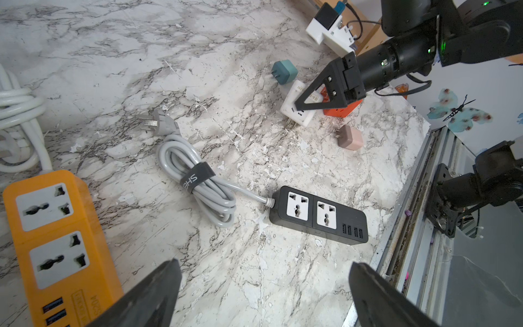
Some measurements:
Q: Across and up/down, how far is the plug at pixel x=158, y=123 from where the TCP is pointing?
A. 14 cm right and 2 cm up
B. 14 cm left and 2 cm down
C. 14 cm left and 2 cm up
D. 14 cm right and 2 cm down
A: C. 14 cm left and 2 cm up
Q: Is the fingertip distance to the orange power strip shorter than 10 cm?
A. Yes
B. No
A: B. No
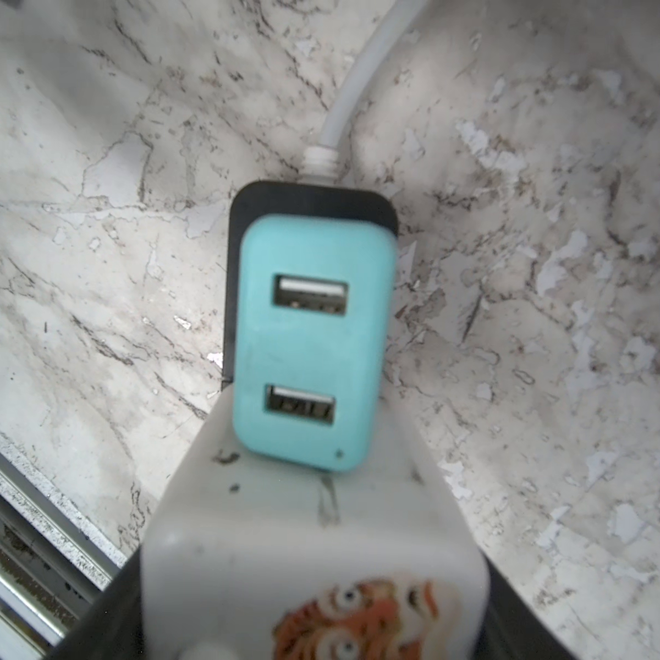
Q: Across and up/down, how far is the teal plug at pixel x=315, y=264 from where the TCP is pointing?
A. 0 cm right and 7 cm down
B. 0 cm right and 7 cm up
A: B. 0 cm right and 7 cm up
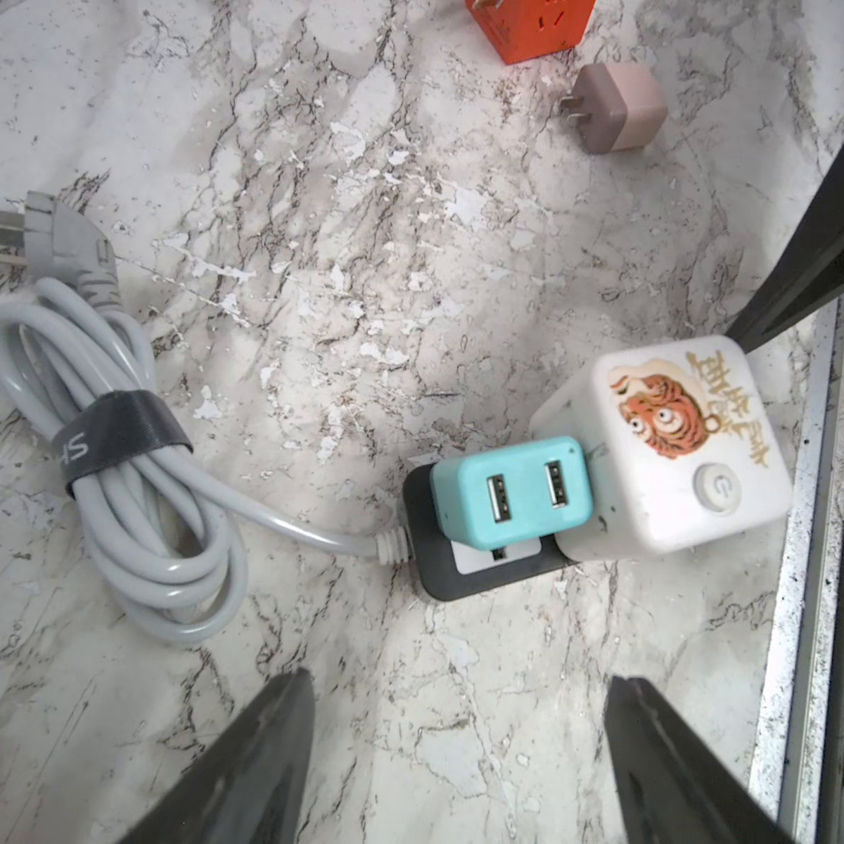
Q: Across and up/down, how far is the orange cube adapter at pixel x=529, y=27 from where the TCP is pointing?
A. 4 cm left and 16 cm down
B. 4 cm left and 16 cm up
C. 4 cm right and 16 cm down
D. 4 cm right and 16 cm up
A: D. 4 cm right and 16 cm up
